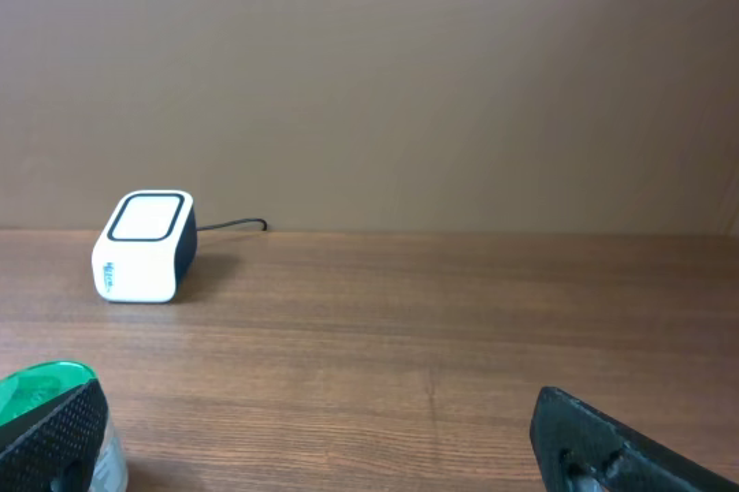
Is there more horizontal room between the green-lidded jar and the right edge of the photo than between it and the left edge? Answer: yes
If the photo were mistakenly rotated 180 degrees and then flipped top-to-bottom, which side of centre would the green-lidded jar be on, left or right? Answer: right
